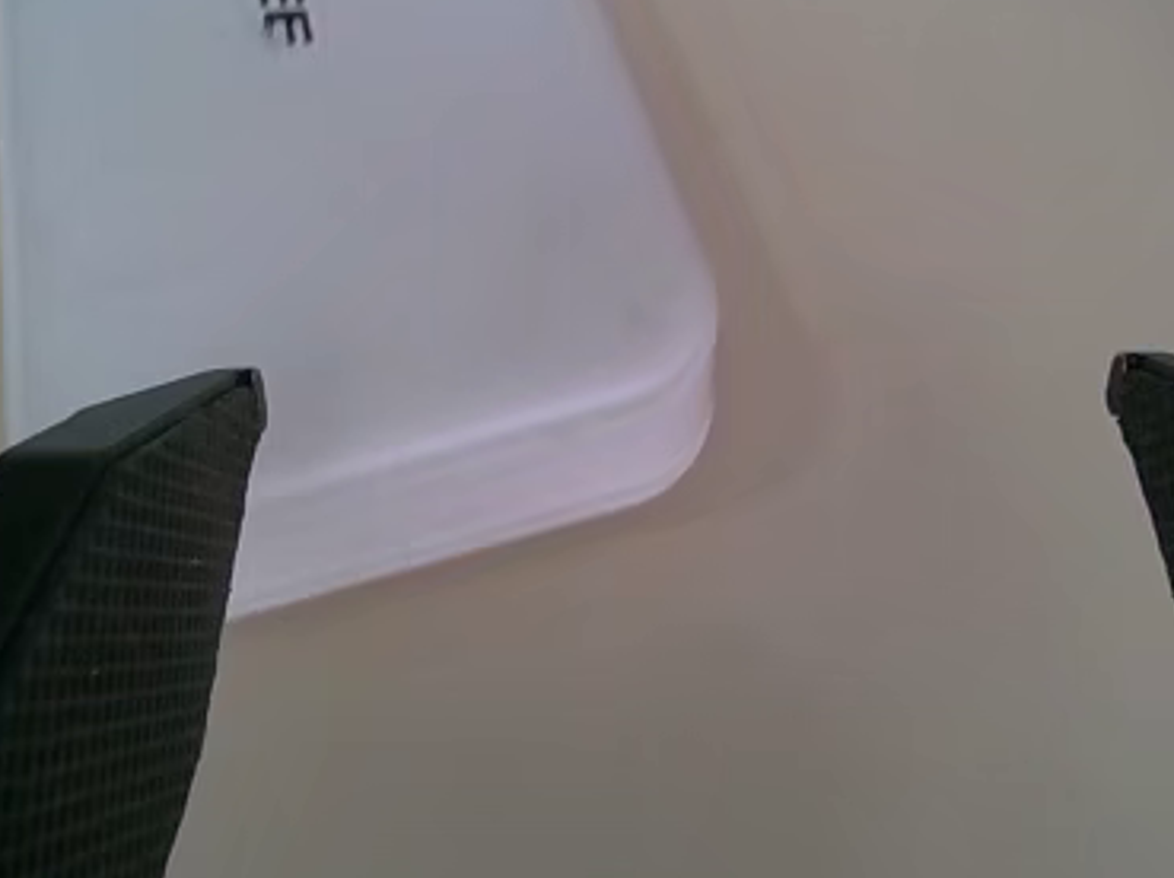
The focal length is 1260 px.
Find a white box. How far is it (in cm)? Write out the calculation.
Position in the image: (329, 141)
Opposite edges: (0, 181), (600, 12)
Size in the image = sqrt((600 - 0)^2 + (181 - 12)^2) = 623 px
Physical size: about 7.5 cm
Distance = focal length * physical size / size in the image = 1260 * 7.5 / 623 = 15.2 cm
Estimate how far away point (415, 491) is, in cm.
13.3
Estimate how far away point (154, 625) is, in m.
0.08
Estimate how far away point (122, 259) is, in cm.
14.0
